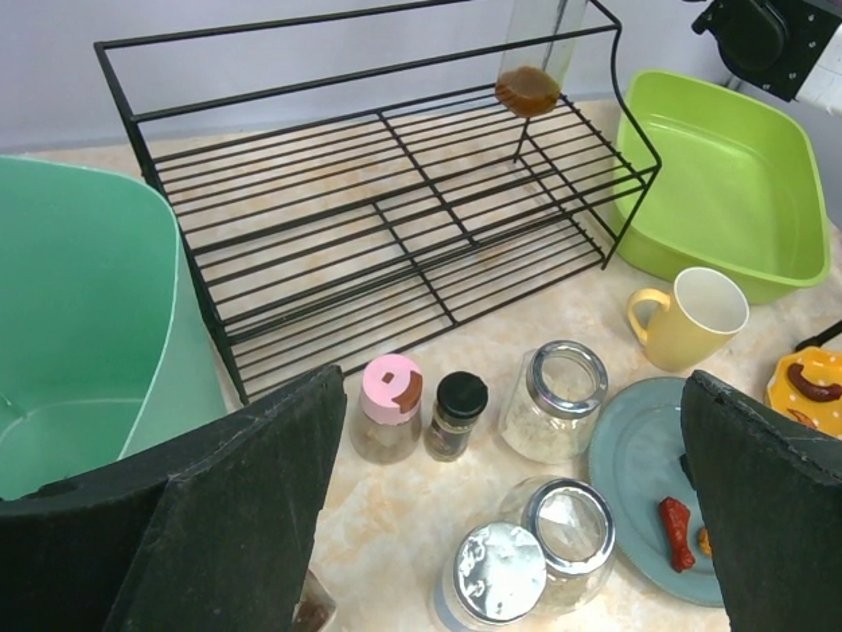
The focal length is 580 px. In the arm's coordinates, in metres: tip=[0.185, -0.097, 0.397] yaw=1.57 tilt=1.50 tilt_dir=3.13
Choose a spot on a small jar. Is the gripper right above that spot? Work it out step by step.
Small jar: at (554, 402)
Going straight down, the gripper lands at: (405, 616)
Error right in the picture ≈ 0.097 m
Error up in the picture ≈ 0.144 m
Picture right, in the arm's axes = (cos(yaw), sin(yaw)) = (cos(1.57), sin(1.57)) = (0.001, 1.000)
Picture up, in the arm's axes = (-sin(yaw), cos(yaw)) = (-1.000, 0.001)
Move = error right · picture right + error up · picture up = 0.097 · (0.001, 1.000) + 0.144 · (-1.000, 0.001) = (-0.144, 0.097) m
Goal = tip + move = (0.185, -0.097) + (-0.144, 0.097) = (0.041, 0.000) m
Distance to move = √((-0.144)² + 0.097²) = 0.174 m
Lined up (within 0.02 m)? 0.174 ≥ 0.02, so no
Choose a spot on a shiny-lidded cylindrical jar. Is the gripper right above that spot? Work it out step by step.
Shiny-lidded cylindrical jar: at (554, 504)
Going straight down, the gripper lands at: (405, 616)
Error right in the picture ≈ 0.095 m
Error up in the picture ≈ 0.063 m
Picture right, in the arm's axes = (cos(yaw), sin(yaw)) = (cos(1.57), sin(1.57)) = (0.001, 1.000)
Picture up, in the arm's axes = (-sin(yaw), cos(yaw)) = (-1.000, 0.001)
Move = error right · picture right + error up · picture up = 0.095 · (0.001, 1.000) + 0.063 · (-1.000, 0.001) = (-0.063, 0.095) m
Goal = tip + move = (0.185, -0.097) + (-0.063, 0.095) = (0.122, -0.002) m
Distance to move = √((-0.063)² + 0.095²) = 0.114 m
Lined up (within 0.02 m)? 0.114 ≥ 0.02, so no
